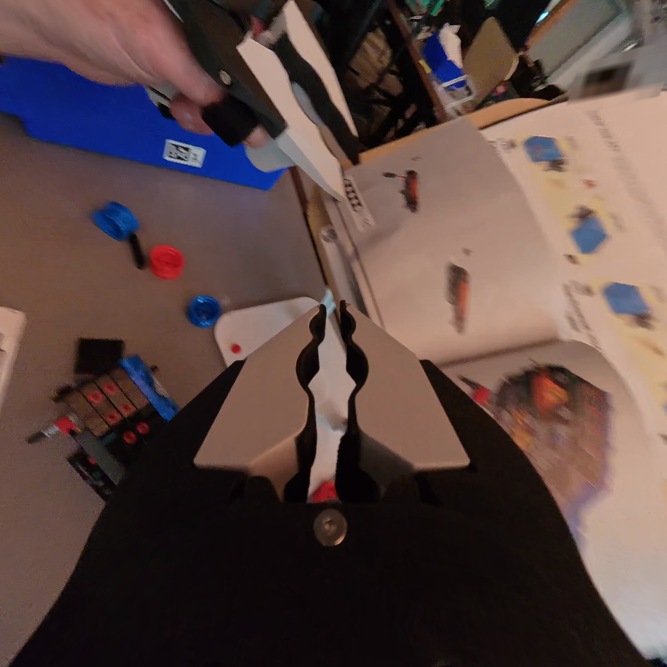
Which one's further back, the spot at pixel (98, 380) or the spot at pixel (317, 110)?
The spot at pixel (317, 110).
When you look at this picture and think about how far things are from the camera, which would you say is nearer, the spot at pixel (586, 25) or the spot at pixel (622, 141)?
The spot at pixel (622, 141).
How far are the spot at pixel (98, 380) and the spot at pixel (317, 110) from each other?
~9.4 in.
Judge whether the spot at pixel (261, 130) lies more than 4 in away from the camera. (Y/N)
Y.
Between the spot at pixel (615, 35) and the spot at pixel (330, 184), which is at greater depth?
The spot at pixel (615, 35).
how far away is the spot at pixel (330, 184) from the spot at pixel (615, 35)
~307.9 in.
